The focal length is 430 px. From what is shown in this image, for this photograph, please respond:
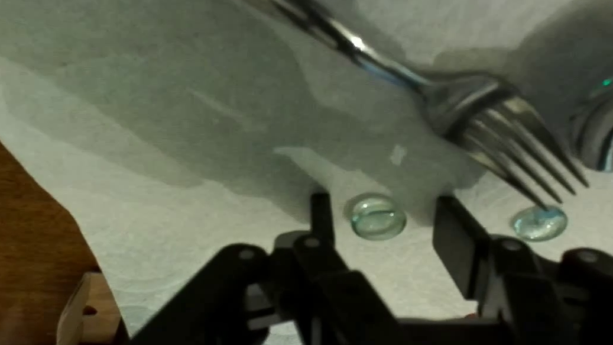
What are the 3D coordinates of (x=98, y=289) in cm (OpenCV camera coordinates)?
(-10.4, 5.9, 21.6)

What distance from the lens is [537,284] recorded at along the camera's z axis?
0.325 feet

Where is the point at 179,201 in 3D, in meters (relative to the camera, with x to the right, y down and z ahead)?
(-0.050, 0.011, 0.168)

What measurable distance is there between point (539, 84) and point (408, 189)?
0.055 metres

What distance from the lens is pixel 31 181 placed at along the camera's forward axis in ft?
0.552

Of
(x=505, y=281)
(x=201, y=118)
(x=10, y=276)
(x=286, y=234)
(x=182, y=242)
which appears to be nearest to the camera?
(x=505, y=281)

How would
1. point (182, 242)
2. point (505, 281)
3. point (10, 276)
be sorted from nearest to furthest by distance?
1. point (505, 281)
2. point (182, 242)
3. point (10, 276)

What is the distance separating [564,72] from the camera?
0.129 m

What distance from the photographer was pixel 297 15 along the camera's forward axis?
0.114 metres

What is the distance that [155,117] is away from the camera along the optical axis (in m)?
0.140

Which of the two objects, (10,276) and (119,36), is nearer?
(119,36)

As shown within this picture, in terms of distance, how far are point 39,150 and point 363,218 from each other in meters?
0.121

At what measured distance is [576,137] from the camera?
0.140m

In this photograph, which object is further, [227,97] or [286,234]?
[286,234]

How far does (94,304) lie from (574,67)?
23.7 centimetres

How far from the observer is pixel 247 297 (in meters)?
0.110

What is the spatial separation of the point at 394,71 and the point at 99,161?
0.347ft

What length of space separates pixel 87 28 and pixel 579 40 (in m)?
0.136

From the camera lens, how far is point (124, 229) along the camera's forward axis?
17.9 centimetres

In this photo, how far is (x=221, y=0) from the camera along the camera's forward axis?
113 millimetres

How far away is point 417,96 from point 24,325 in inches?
10.21

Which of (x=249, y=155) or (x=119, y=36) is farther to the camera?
(x=249, y=155)

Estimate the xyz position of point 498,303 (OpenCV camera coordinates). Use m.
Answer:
(0.044, 0.030, 0.099)
